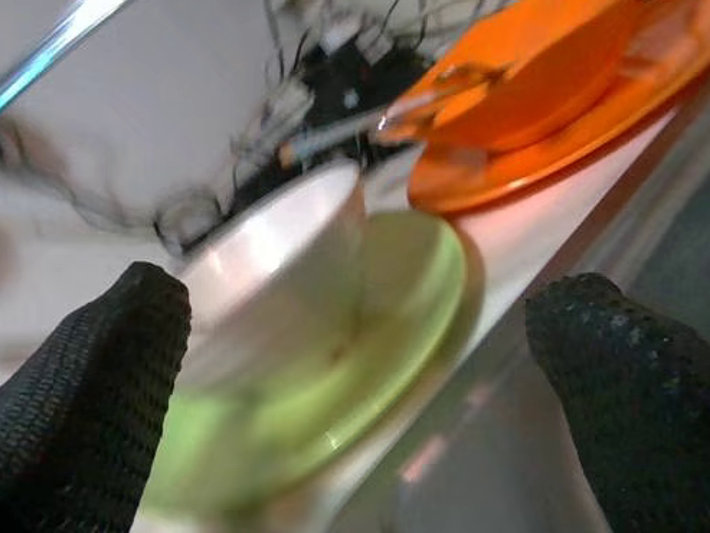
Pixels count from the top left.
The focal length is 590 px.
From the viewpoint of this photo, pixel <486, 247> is 29 centimeters away.
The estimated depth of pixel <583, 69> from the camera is 29 centimeters.
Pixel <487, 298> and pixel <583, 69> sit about 14 centimeters from each other.
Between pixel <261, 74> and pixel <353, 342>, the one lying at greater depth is pixel <261, 74>.
